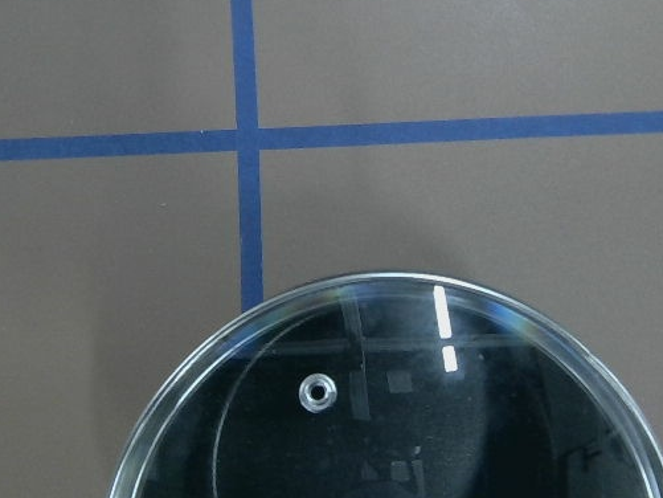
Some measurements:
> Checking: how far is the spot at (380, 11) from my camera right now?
11.3 inches
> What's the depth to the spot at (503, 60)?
11.2 inches
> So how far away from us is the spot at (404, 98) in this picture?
11.2 inches
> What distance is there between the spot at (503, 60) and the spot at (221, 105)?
5.3 inches
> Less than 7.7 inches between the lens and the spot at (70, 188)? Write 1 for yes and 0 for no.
0
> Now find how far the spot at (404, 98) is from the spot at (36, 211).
7.0 inches
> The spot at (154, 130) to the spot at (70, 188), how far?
1.8 inches
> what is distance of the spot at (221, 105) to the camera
11.3 inches
